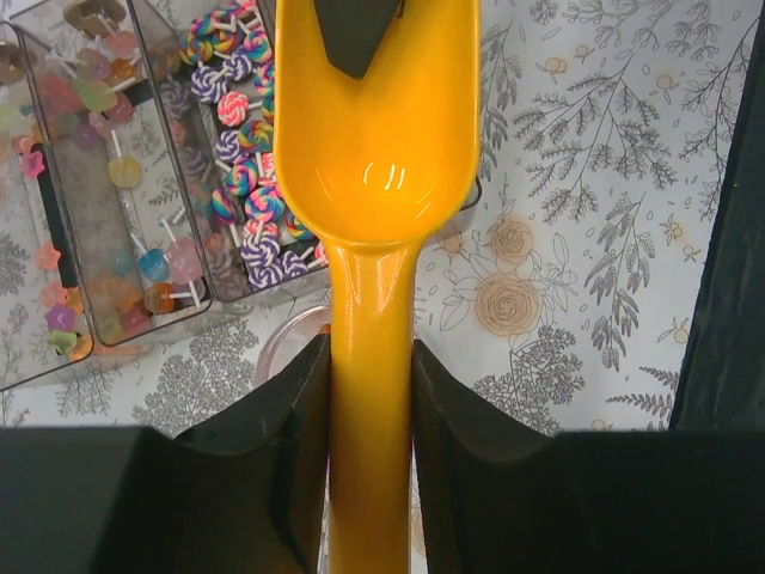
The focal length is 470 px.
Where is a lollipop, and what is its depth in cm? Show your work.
Position in the image: (243, 176)
Endpoints: (242, 158), (242, 196)
Size in pixels = 196 − 158 = 38 px
Real size ≈ 2.7 cm
Distance = focal length × real size ÷ size in pixels = 470 × 2.7 ÷ 38 = 33.4 cm
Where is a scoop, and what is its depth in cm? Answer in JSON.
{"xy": [375, 154], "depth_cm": 15.5}
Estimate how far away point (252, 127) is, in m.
0.327
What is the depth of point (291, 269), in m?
0.314
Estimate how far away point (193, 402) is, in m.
0.327
